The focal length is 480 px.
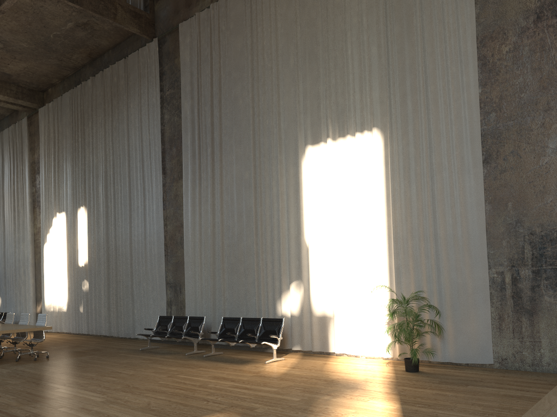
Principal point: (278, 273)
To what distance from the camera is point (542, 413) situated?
460cm

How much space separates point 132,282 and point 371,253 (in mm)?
8104

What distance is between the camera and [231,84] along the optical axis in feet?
38.3

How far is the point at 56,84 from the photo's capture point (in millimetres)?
17967

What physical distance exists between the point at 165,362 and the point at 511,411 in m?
6.62

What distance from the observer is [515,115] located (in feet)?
25.2

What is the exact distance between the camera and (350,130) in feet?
31.1

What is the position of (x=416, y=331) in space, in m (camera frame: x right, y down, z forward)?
(2.48, 1.05, 8.56)

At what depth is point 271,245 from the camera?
1085 centimetres

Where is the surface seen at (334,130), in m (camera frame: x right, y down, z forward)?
(1.14, -2.92, 9.77)

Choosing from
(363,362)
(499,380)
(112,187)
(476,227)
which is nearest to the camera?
(499,380)

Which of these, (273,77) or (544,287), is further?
(273,77)

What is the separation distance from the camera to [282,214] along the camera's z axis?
10.6m

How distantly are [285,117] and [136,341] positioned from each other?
310 inches

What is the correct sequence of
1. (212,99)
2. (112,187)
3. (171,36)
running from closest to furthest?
1. (212,99)
2. (171,36)
3. (112,187)

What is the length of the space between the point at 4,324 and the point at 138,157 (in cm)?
586

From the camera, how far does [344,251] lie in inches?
376

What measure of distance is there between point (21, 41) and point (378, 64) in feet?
39.0

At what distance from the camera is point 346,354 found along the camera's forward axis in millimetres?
9723

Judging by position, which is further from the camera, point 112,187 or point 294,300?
point 112,187

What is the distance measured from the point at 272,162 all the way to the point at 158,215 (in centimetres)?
440

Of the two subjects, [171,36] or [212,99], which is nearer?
[212,99]

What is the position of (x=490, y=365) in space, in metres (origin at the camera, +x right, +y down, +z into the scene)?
(3.51, 1.54, 7.93)
